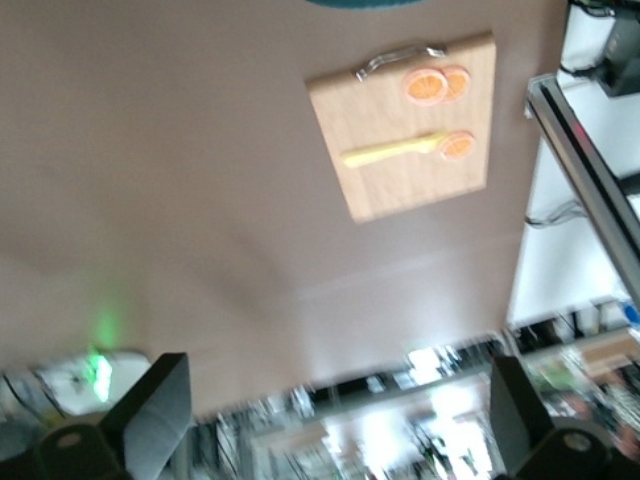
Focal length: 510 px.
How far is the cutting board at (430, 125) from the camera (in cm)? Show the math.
True size ≈ 23.9 cm
Edges: (329, 153), (491, 109)
Size in pixels = √((491 - 329)² + (153 - 109)²) = 168 px
Distance from the camera = focal length × true size / size in pixels = 510 × 23.9 / 168 = 72.6 cm
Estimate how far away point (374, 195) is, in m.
0.854
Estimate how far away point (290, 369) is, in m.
1.578
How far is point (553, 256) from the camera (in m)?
1.320
